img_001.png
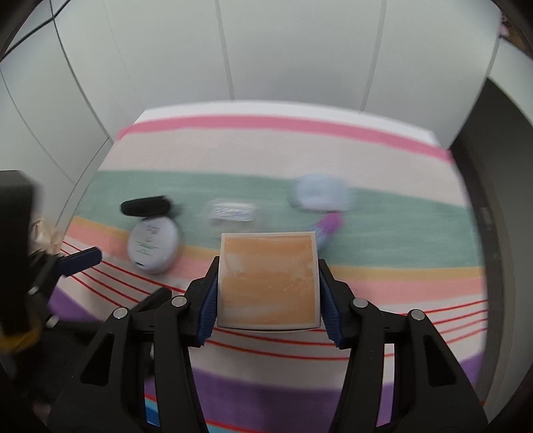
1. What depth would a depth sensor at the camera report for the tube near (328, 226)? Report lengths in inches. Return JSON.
{"result_in": 6.5}
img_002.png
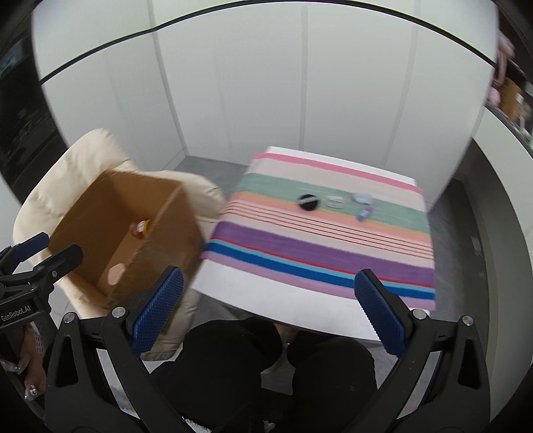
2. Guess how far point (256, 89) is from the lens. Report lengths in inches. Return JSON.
{"result_in": 35.7}
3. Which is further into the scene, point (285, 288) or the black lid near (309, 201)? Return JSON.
{"result": "black lid near (309, 201)"}
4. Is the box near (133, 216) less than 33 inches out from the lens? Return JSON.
{"result": true}
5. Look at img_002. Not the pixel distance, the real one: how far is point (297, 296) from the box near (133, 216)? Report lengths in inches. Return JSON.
{"result_in": 20.7}
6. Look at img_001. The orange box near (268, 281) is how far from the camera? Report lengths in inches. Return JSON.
{"result_in": 3.7}
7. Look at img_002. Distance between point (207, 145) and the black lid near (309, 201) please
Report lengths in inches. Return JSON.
{"result_in": 41.6}
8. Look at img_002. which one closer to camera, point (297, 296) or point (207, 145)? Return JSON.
{"result": "point (297, 296)"}
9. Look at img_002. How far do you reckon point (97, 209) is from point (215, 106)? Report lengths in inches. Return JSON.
{"result_in": 35.8}
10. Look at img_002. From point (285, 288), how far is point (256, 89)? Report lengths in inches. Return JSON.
{"result_in": 36.6}
